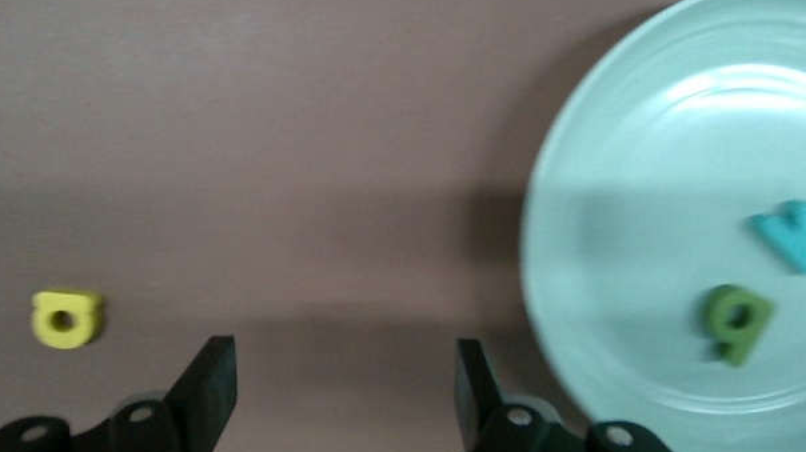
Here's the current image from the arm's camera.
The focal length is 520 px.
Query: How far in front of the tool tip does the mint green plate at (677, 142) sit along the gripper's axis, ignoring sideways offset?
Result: approximately 5.4 cm
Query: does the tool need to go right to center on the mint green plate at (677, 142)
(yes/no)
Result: yes
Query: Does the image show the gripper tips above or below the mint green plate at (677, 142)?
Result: below
